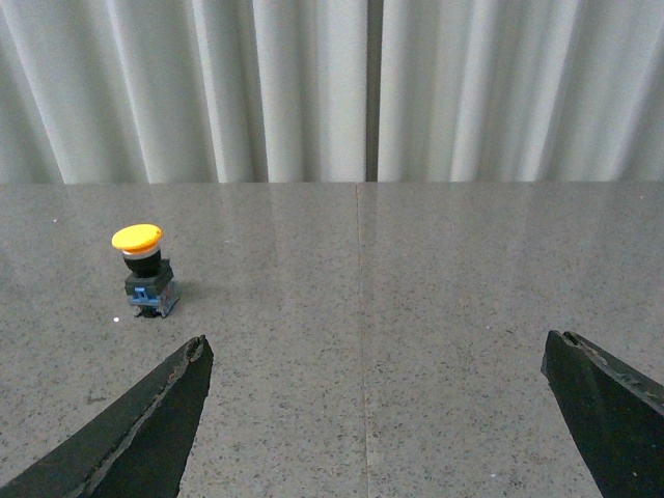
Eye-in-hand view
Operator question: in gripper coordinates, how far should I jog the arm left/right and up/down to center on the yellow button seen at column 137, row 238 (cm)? 16.6 cm to the left, then 8.6 cm down.
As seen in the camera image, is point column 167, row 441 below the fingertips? Yes.
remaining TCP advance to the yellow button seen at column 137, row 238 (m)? 0.218 m.
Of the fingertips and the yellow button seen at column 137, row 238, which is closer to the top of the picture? The yellow button seen at column 137, row 238.
